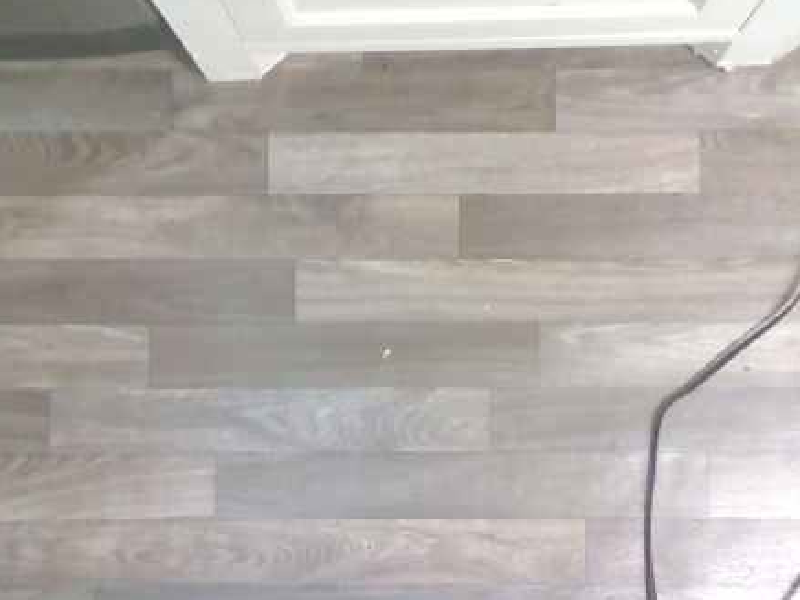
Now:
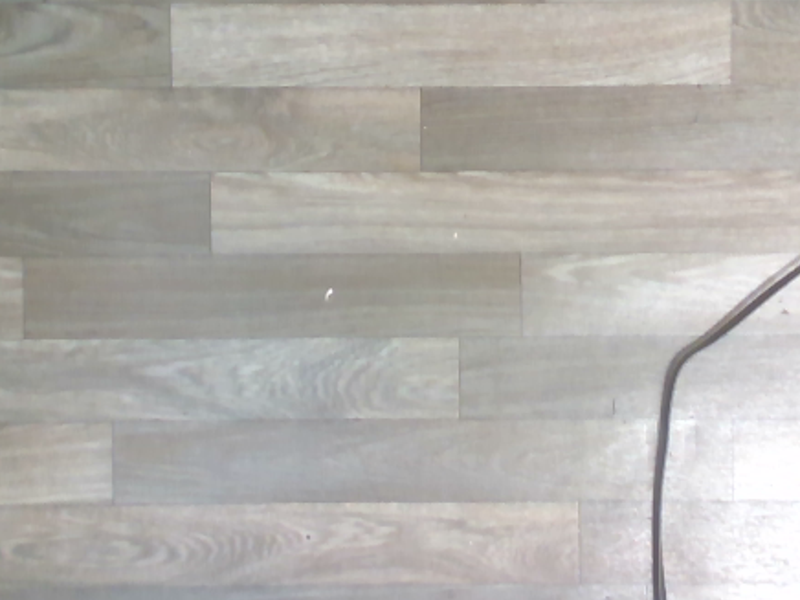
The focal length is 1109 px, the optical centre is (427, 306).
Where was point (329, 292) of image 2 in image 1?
[387, 352]
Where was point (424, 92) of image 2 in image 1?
[462, 198]
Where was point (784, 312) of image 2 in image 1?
[746, 369]
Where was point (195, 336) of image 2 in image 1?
[282, 386]
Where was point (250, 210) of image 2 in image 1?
[326, 287]
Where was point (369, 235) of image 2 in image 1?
[419, 307]
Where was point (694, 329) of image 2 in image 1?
[675, 381]
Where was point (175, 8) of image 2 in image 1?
[271, 136]
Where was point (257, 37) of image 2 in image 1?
[334, 156]
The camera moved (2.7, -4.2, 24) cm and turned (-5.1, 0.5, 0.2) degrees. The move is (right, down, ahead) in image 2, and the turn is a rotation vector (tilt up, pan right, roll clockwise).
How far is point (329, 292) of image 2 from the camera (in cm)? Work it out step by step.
Same point in image 1: (387, 352)
Lens distortion: small
Without the rotation = (387, 352) rotated by (5.1, -0.5, -0.2) degrees = (377, 253)
Shift in x = 377 - 329 = 48 px
Pixels from centre = 377 - 427 = -50 px
Depth = (focal length × move right - pixels from centre × move ahead) / shift = (1109 × 2.7 - (-50) × 24) / 48 = (2994.3 - (-1200)) / 48 = 4194.3 / 48 = 87.4 cm
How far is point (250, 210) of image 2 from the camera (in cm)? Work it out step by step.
Same point in image 1: (326, 287)
Lens distortion: small
Without the rotation = (326, 287) rotated by (5.1, -0.5, -0.2) degrees = (315, 188)
Shift in x = 315 - 250 = 65 px
Pixels from centre = 315 - 427 = -112 px
Depth = (focal length × move right - pixels from centre × move ahead) / shift = (1109 × 2.7 - (-112) × 24) / 65 = (2994.3 - (-2688)) / 65 = 5682.3 / 65 = 87.4 cm
